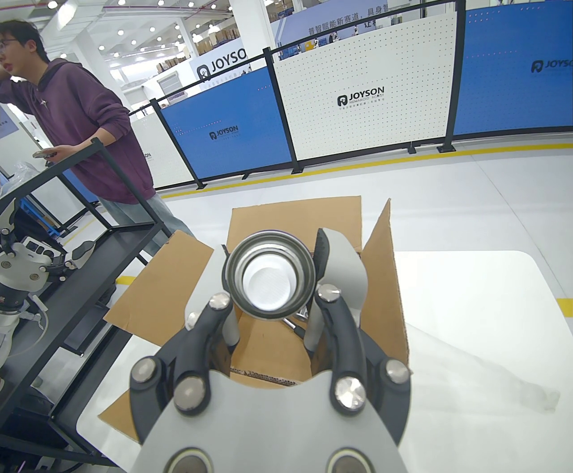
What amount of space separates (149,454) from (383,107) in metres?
2.448

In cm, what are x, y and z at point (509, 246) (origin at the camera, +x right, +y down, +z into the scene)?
(128.0, 3.2, 109.0)

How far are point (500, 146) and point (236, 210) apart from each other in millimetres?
2518

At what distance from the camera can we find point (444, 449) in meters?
0.287

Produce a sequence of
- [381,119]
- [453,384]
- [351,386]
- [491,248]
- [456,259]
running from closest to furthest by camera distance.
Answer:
[351,386] < [453,384] < [456,259] < [491,248] < [381,119]

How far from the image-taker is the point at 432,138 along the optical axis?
1942 millimetres

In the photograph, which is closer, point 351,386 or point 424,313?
point 351,386

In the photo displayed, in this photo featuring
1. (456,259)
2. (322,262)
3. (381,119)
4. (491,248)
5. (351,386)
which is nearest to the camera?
(351,386)

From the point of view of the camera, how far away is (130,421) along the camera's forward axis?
0.255 metres

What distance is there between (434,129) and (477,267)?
2.059m

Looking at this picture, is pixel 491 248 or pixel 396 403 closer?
pixel 396 403

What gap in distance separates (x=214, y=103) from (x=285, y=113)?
0.768 m

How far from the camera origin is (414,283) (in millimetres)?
484

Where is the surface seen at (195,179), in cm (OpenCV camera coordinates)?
(-113.0, -81.6, 298.1)

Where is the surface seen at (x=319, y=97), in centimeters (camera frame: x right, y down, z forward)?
(40.5, -134.2, 197.7)

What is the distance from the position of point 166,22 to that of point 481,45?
5298 millimetres

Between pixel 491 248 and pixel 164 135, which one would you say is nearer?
pixel 491 248

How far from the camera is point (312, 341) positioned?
0.094 meters

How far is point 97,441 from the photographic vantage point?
443 mm

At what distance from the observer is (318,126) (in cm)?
216.8

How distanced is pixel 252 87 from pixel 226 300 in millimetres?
2482

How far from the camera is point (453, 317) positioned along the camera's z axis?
408 millimetres

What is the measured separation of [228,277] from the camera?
96 mm
